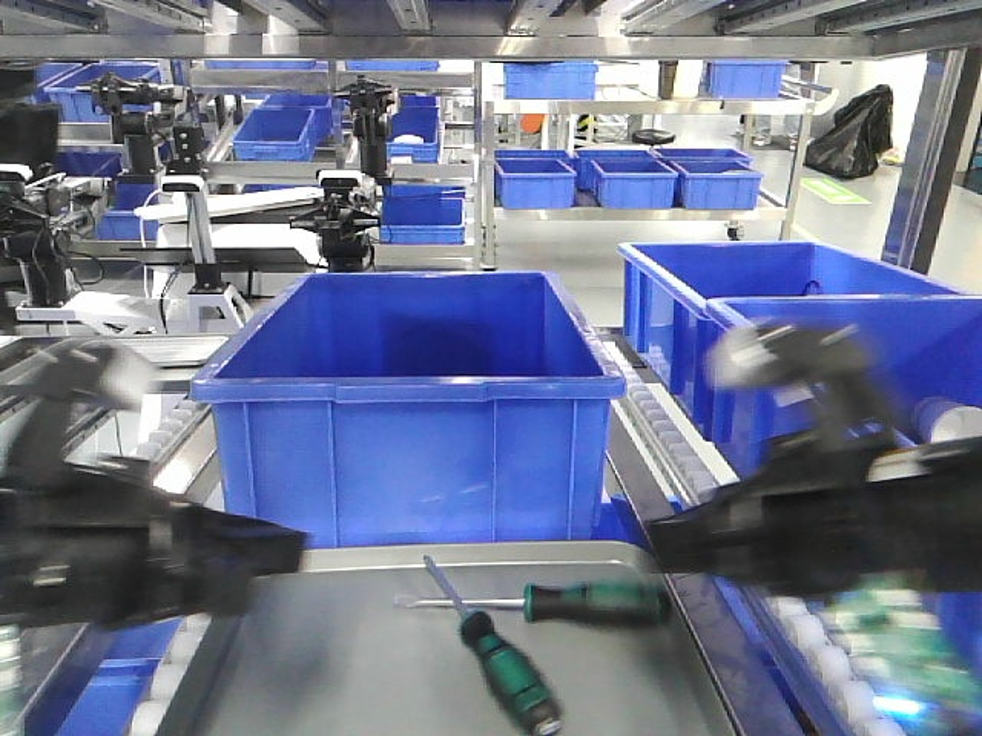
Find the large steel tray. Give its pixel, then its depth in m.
(347, 611), 0.594 m
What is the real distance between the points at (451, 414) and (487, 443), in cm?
4.0
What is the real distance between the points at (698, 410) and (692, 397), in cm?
2.5
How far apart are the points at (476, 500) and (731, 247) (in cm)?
83.6
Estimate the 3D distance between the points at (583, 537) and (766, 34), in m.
0.872
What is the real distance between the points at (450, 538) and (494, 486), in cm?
6.3
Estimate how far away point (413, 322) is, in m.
1.063
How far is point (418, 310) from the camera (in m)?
1.056
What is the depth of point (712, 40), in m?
1.117
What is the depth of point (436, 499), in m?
0.653
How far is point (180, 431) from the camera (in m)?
0.986
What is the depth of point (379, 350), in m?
1.068
